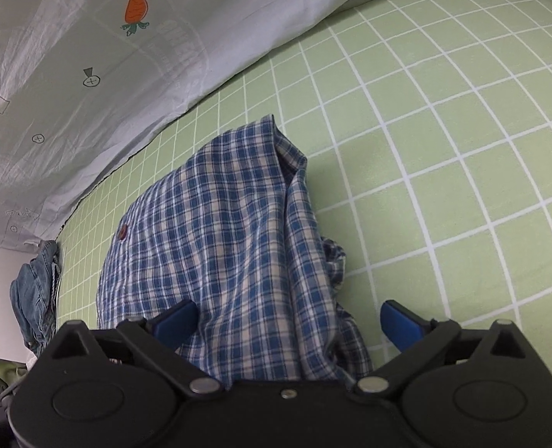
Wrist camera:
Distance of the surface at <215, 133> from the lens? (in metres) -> 0.299 m
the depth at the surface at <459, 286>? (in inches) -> 5.0 in
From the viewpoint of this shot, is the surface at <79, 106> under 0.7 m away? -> Yes
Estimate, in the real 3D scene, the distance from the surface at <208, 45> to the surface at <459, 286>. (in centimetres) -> 37.5 cm
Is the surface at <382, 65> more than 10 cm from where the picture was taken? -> Yes
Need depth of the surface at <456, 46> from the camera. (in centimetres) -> 16.7 cm
